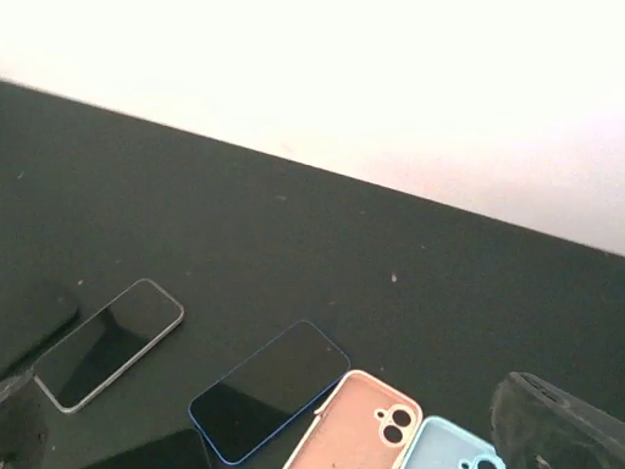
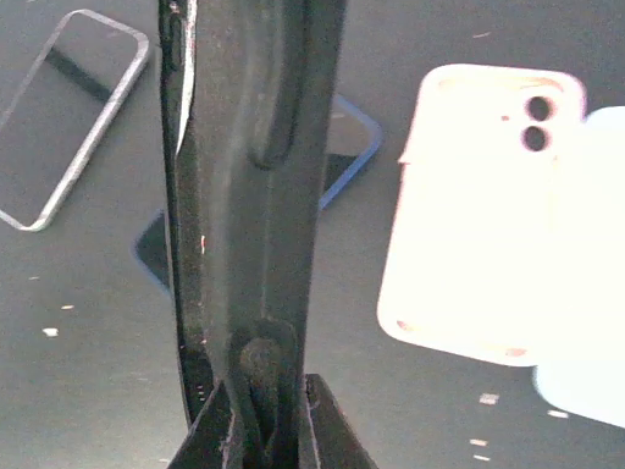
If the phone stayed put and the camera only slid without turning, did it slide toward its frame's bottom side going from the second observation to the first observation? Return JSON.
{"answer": "no"}
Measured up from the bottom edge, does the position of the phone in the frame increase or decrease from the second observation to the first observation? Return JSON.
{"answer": "decrease"}
